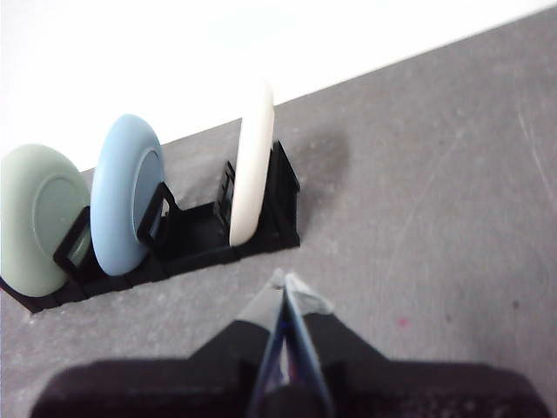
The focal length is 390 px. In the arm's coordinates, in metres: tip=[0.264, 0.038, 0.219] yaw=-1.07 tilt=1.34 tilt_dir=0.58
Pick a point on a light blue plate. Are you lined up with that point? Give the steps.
Light blue plate: pixel (130, 170)
Going straight down, the gripper lands: below the image
Gap right in the image ≈ -0.191 m
Gap up in the image ≈ 0.273 m
Image right, in the arm's axes = (cos(yaw), sin(yaw)) = (cos(-1.07), sin(-1.07)) = (0.480, -0.877)
Image up, in the arm's axes = (-sin(yaw), cos(yaw)) = (0.877, 0.480)
Move = gap right × image right + gap up × image up = -0.191 × (0.480, -0.877) + 0.273 × (0.877, 0.480) = (0.148, 0.299) m
New position = tip + move = (0.264, 0.038) + (0.148, 0.299) = (0.412, 0.337) m
Length of the move = √(0.148² + 0.299²) = 0.334 m
Lined up (within 0.02 m)? 0.334 ≥ 0.02, so no
